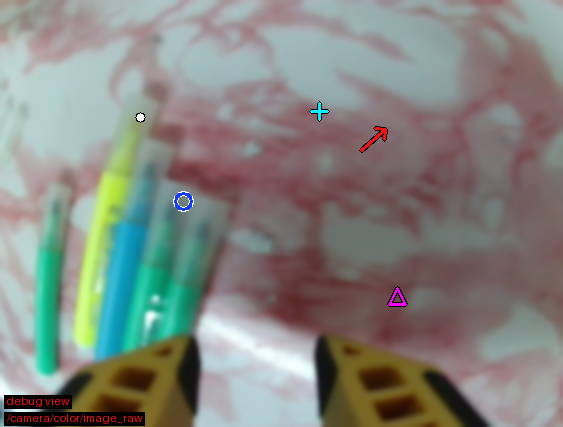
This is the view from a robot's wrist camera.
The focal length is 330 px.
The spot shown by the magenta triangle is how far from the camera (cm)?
12.1 cm.
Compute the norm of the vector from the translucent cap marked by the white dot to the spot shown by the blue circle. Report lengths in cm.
4.2 cm.
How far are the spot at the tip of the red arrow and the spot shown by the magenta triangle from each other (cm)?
6.6 cm.
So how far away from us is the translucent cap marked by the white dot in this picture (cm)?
12.7 cm.
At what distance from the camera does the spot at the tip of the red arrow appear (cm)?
11.8 cm.
